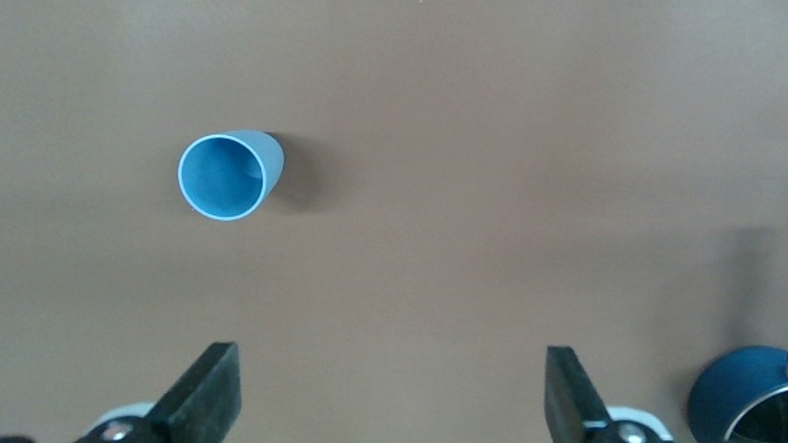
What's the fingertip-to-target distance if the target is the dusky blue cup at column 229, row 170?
42.5 cm.
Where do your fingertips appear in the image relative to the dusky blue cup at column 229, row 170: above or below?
Below.
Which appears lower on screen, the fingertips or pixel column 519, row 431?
Pixel column 519, row 431.
